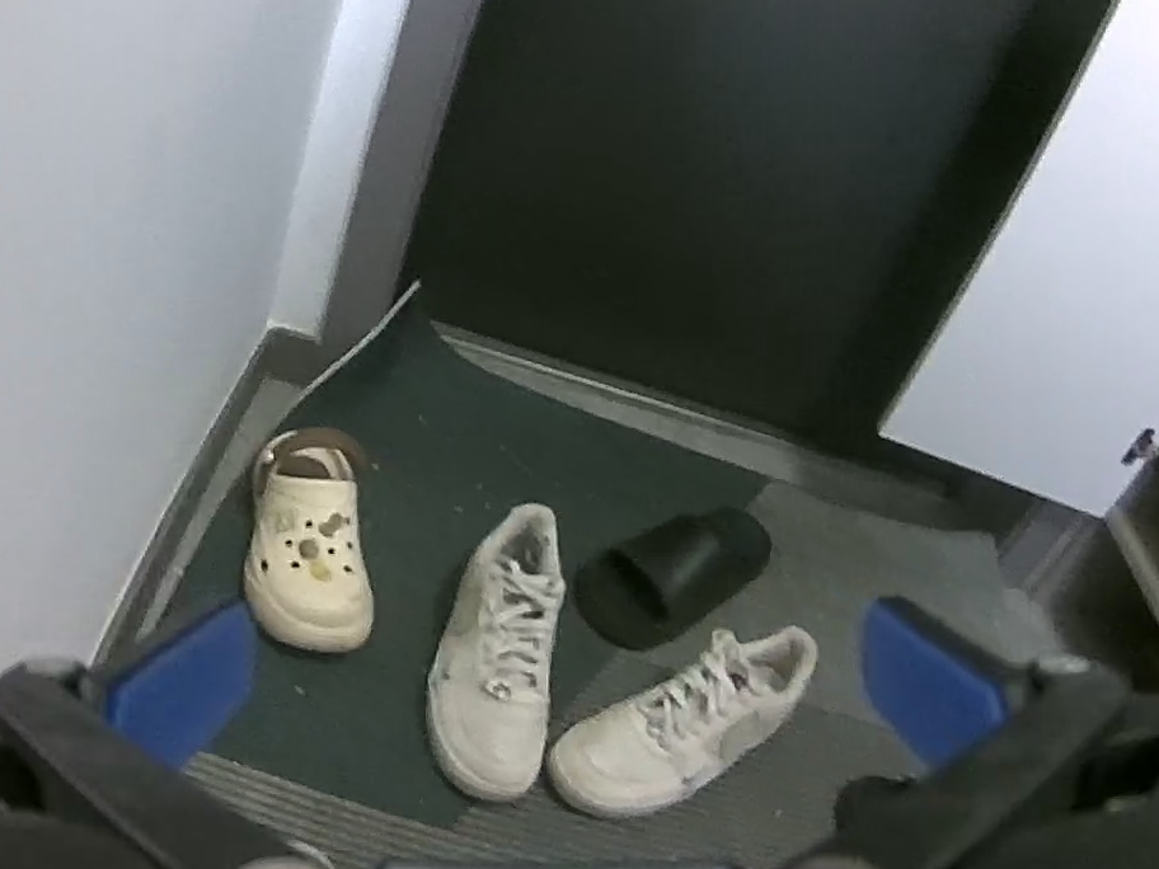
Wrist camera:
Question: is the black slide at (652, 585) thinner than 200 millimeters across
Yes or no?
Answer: Yes.

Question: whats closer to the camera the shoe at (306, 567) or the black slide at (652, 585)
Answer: shoe

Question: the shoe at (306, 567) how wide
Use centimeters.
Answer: 9.7

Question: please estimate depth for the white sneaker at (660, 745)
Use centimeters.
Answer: 74.9

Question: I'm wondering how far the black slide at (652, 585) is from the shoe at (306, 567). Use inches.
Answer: 13.8

